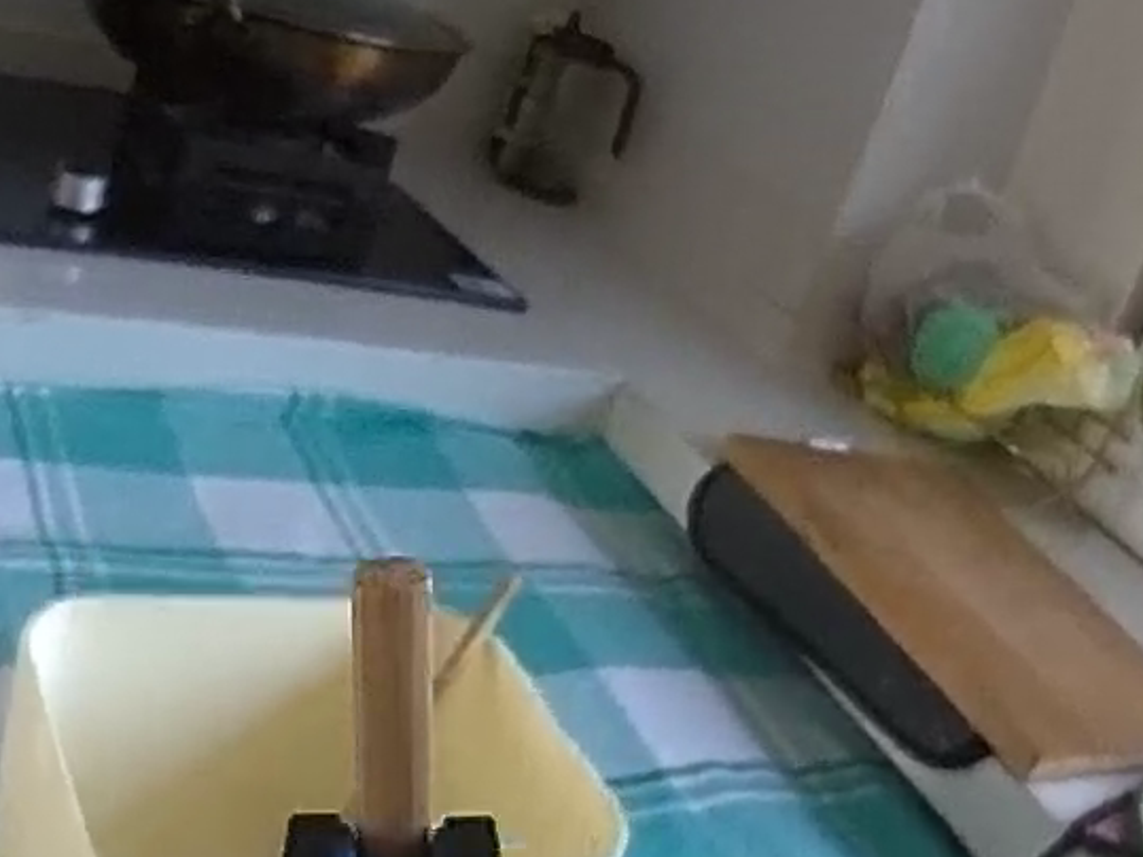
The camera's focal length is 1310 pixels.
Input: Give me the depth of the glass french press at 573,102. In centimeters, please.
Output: 128.2
